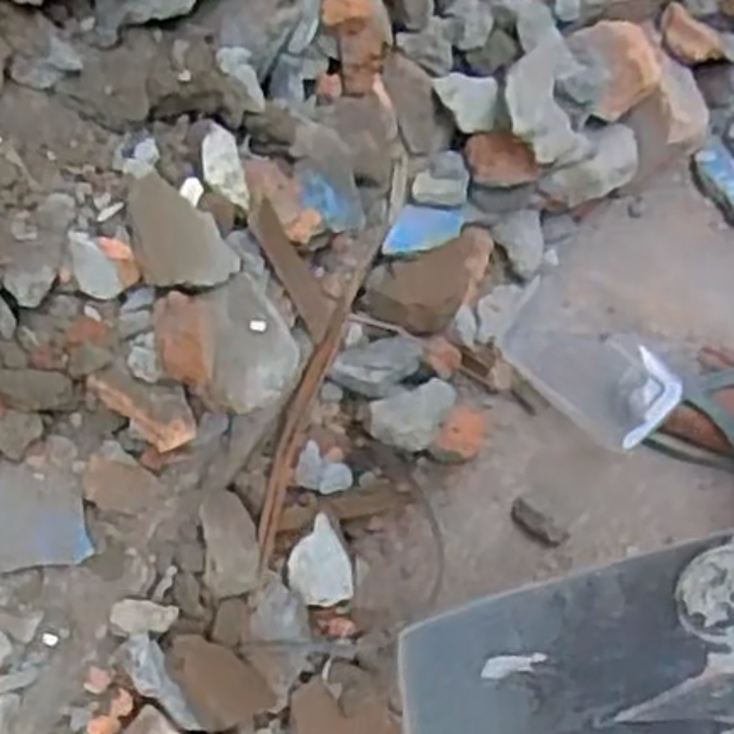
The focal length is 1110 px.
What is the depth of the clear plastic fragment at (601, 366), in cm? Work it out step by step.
Endpoints: (515, 310), (663, 422)
Actual span ~ 17.7 cm
Span in pixels = sqrt((663 - 515)**2 + (422 - 310)**2) = 186 px
Distance from the camera = focal length * actual span / span in pixels = 1110 * 17.7 / 186 = 105.6 cm
